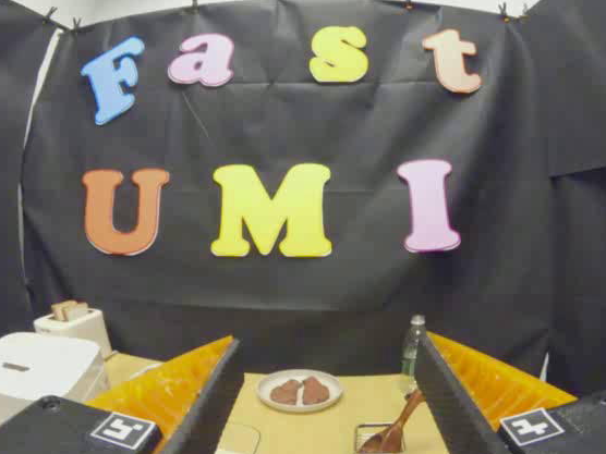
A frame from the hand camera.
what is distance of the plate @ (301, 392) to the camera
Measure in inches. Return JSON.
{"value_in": 29.8}

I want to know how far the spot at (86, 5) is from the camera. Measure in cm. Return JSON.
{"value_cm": 123.2}

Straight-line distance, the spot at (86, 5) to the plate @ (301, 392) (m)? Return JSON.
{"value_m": 2.191}

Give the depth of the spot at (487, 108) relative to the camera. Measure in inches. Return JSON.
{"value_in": 38.6}

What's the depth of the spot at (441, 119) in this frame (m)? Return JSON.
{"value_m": 1.019}

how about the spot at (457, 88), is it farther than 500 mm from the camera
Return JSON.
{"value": true}

